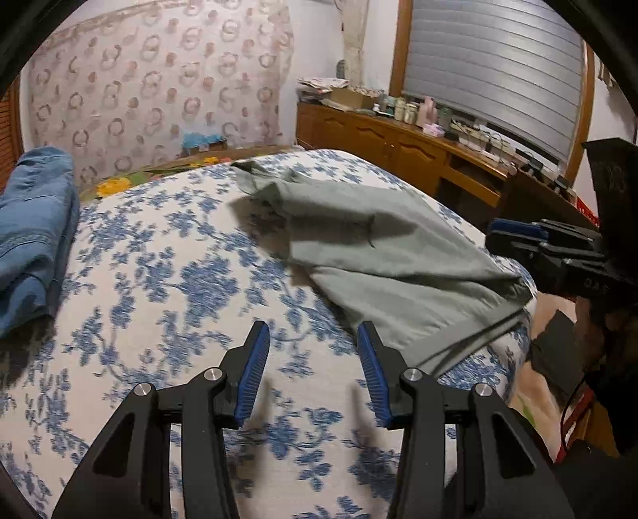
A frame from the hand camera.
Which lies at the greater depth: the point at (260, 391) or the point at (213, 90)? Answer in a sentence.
That would be the point at (213, 90).
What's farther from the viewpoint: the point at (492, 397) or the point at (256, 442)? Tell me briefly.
the point at (256, 442)
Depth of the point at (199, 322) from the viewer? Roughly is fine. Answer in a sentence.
It's 0.15 metres away.
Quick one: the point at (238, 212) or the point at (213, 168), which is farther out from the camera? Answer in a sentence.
It's the point at (213, 168).
